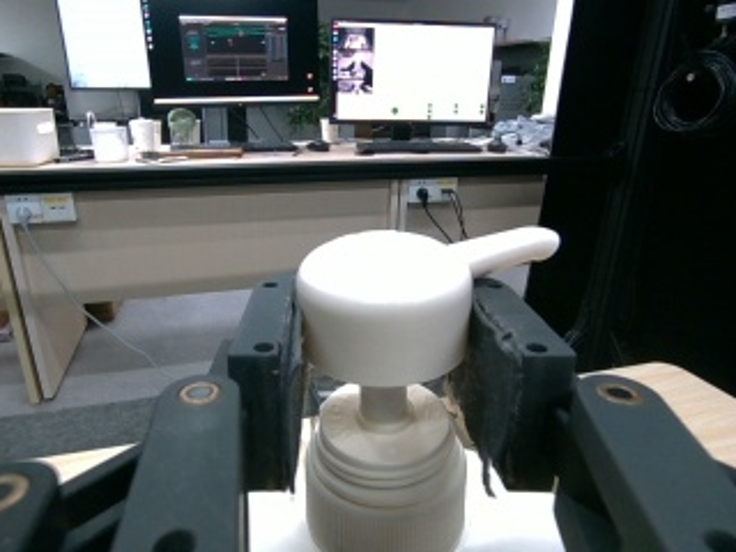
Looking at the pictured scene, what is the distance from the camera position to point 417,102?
71.14 inches

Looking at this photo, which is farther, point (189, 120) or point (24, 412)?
point (189, 120)

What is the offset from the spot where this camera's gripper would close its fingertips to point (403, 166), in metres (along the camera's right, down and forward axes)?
(0.076, -0.250, 1.029)

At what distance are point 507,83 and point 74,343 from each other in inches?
167.05

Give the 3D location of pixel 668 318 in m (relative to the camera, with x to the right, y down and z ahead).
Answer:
(0.749, 0.106, 1.290)

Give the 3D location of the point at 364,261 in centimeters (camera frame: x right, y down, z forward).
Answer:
(-0.1, -0.3, 9.5)

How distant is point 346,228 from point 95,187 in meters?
0.853

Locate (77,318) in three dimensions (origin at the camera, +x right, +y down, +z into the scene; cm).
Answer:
(-110.1, 16.1, 181.9)

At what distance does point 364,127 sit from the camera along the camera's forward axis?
73.29 inches

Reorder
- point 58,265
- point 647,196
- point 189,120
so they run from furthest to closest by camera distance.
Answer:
point 189,120 → point 58,265 → point 647,196

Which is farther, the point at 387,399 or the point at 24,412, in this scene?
the point at 24,412

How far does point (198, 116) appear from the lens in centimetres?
184.0

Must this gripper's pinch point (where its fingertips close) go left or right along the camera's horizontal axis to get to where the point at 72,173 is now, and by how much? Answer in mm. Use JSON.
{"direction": "left", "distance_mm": 564}

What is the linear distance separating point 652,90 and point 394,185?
737 mm

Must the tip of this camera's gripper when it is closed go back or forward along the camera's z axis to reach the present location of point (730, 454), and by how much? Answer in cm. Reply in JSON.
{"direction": "forward", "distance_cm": 38.0}

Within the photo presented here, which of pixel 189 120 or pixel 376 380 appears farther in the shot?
pixel 189 120

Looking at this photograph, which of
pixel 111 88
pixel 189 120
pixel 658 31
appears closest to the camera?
pixel 658 31

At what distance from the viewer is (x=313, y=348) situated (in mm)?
92

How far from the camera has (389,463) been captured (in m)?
0.090

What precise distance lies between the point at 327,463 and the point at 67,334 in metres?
1.930

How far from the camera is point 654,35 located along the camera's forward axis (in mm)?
1120

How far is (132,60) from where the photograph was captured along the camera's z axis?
3547 millimetres

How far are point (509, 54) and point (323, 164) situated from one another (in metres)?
4.552

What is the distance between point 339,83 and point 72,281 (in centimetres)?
108.9

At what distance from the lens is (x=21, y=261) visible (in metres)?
1.364

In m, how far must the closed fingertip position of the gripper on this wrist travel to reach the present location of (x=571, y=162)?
1.272

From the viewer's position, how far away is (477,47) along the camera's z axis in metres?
1.766
